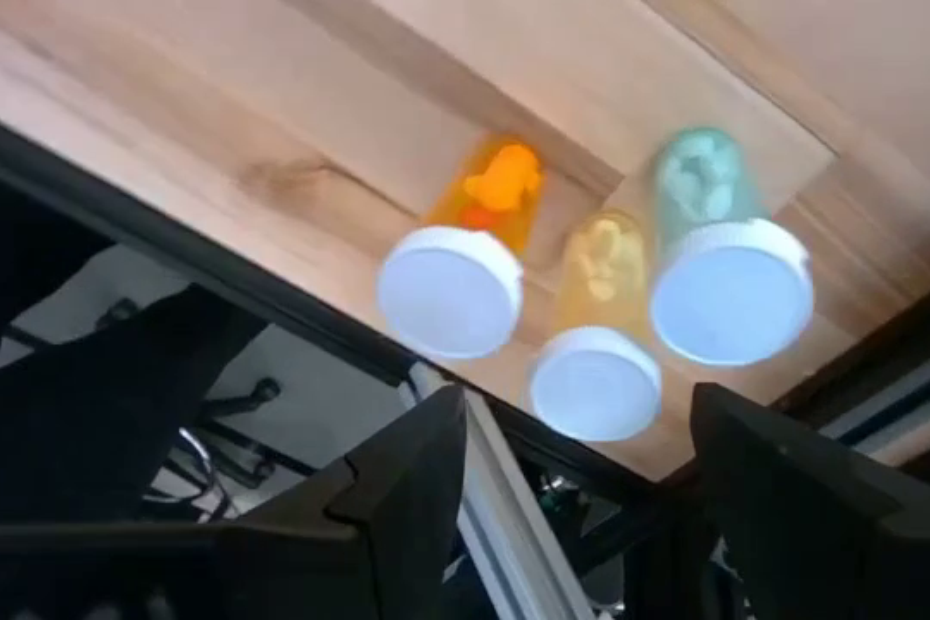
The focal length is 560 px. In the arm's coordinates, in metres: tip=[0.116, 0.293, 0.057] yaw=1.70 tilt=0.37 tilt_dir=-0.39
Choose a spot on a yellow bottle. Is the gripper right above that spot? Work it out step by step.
Yellow bottle: at (598, 372)
Going straight down, the gripper lands at: (591, 389)
Gap right in the picture: about 0.002 m
Gap up in the picture: about 0.004 m
Picture right, in the arm's axes = (cos(yaw), sin(yaw)) = (cos(1.70), sin(1.70)) = (-0.129, 0.992)
Picture up, in the arm's axes = (-sin(yaw), cos(yaw)) = (-0.992, -0.129)
Move = gap right * picture right + gap up * picture up = 0.002 * (-0.129, 0.992) + 0.004 * (-0.992, -0.129) = (-0.004, 0.001) m
Goal = tip + move = (0.116, 0.293) + (-0.004, 0.001) = (0.112, 0.294) m
Length of the move = sqrt((-0.004)^2 + 0.001^2) = 0.004 m
Lined up (within 0.02 m)? 0.004 < 0.02, so yes
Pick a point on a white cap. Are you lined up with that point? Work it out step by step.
White cap: at (448, 274)
Going straight down, the gripper lands at: (591, 389)
Gap right in the picture: about -0.027 m
Gap up in the picture: about 0.024 m
Picture right, in the arm's axes = (cos(yaw), sin(yaw)) = (cos(1.70), sin(1.70)) = (-0.129, 0.992)
Picture up, in the arm's axes = (-sin(yaw), cos(yaw)) = (-0.992, -0.129)
Move = gap right * picture right + gap up * picture up = -0.027 * (-0.129, 0.992) + 0.024 * (-0.992, -0.129) = (-0.020, -0.030) m
Goal = tip + move = (0.116, 0.293) + (-0.020, -0.030) = (0.096, 0.263) m
Length of the move = sqrt((-0.020)^2 + (-0.030)^2) = 0.036 m
Lined up (within 0.02 m)? 0.036 >= 0.02, so no
